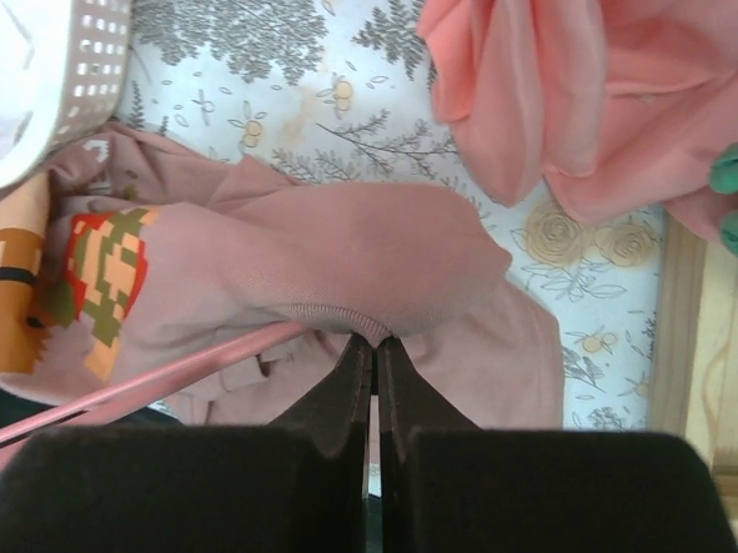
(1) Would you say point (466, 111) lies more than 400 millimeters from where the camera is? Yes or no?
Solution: No.
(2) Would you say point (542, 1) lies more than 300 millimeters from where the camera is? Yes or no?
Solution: No.
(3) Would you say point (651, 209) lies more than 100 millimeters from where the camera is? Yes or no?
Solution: Yes.
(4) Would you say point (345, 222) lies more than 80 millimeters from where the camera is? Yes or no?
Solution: Yes.
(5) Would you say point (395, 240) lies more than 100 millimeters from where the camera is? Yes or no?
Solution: Yes.
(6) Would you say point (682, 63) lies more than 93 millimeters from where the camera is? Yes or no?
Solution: Yes.
